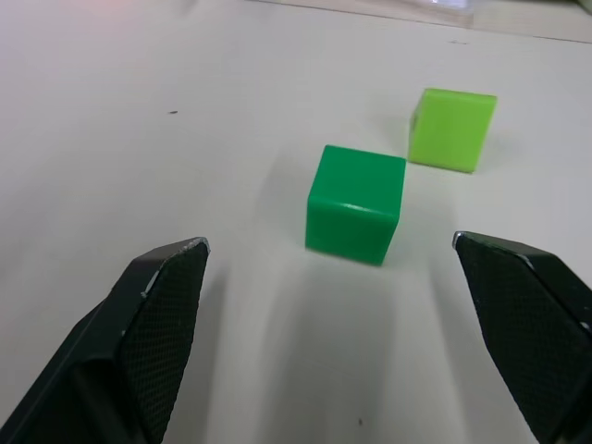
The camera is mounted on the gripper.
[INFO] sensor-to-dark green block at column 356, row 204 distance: 113 millimeters
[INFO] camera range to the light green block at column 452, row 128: 153 millimeters
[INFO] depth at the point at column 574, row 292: 64 millimeters
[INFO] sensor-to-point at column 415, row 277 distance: 129 millimeters
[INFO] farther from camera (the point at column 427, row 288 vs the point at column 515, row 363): The point at column 427, row 288
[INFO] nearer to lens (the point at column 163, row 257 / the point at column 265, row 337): The point at column 163, row 257
